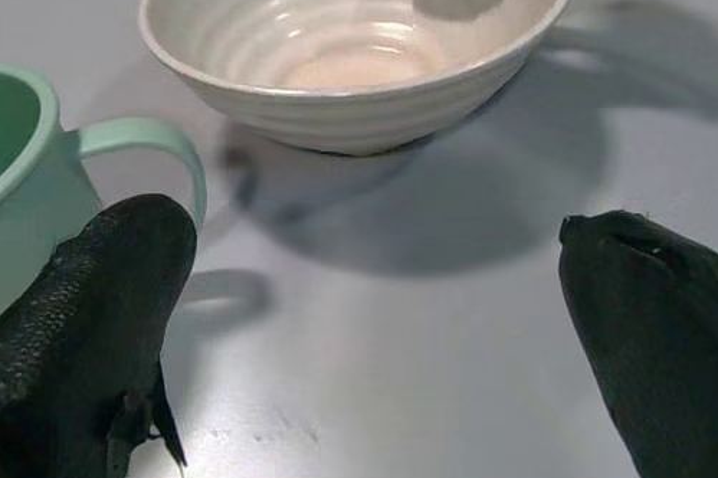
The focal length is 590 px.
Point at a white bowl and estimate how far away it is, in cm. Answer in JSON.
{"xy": [289, 19], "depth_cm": 29.4}
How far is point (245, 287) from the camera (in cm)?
21.1
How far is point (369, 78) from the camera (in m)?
0.28
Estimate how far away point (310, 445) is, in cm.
16.9
